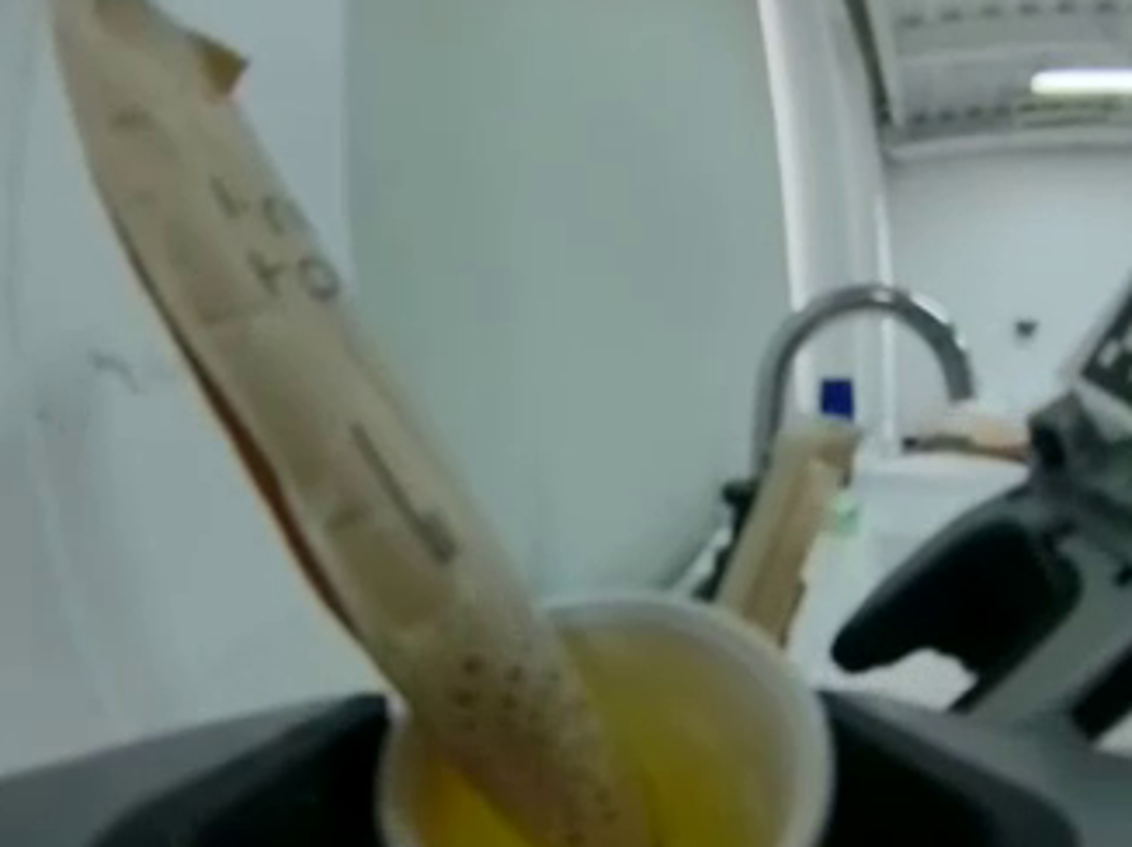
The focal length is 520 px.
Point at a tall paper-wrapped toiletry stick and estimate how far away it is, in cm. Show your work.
Position in the image: (383, 525)
Edge pixels: (262, 492), (408, 411)
Size in pixels = √((408 - 262)² + (492 - 411)²) = 167 px
Actual size ≈ 2.5 cm
Depth = focal length × actual size / size in pixels = 520 × 2.5 / 167 = 7.8 cm
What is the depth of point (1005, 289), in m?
3.142
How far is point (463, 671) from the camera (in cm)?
7.6
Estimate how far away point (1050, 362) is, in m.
3.031
